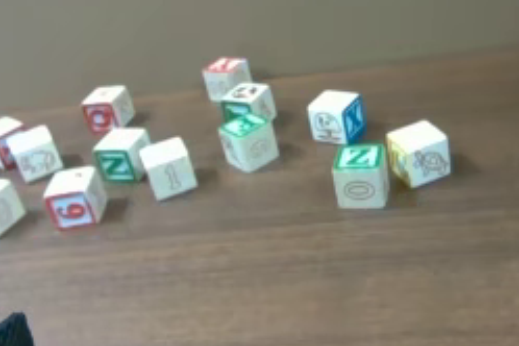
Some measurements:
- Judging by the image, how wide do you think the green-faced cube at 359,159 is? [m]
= 0.036
